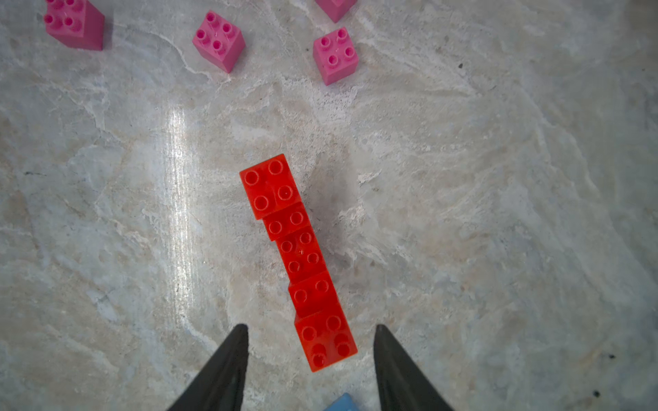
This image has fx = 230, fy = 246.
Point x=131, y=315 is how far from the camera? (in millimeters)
220

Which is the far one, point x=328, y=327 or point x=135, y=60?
point x=135, y=60

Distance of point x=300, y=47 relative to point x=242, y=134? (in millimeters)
97

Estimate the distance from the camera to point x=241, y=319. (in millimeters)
224

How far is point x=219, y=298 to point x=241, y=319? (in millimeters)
29

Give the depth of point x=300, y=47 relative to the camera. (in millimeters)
223

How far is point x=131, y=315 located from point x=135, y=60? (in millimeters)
226

